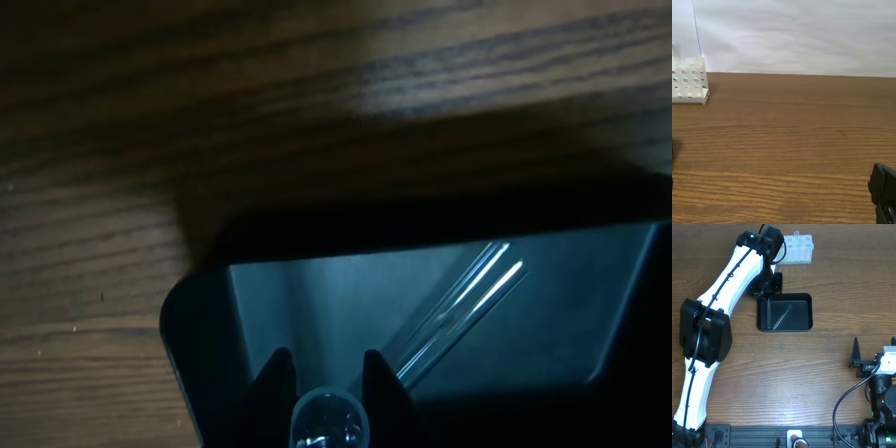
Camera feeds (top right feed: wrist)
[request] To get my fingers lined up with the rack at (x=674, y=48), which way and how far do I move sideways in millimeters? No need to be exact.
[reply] Should be 227 millimeters to the left.
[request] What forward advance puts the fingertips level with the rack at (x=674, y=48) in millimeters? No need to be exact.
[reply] Around 355 millimeters to go.
